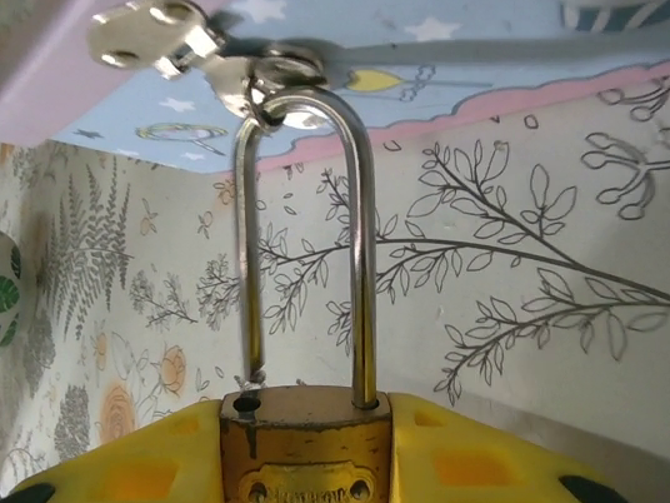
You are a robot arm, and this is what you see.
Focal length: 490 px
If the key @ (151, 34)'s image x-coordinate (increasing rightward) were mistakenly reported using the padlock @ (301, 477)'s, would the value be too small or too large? too large
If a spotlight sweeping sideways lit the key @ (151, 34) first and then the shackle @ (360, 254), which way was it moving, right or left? right
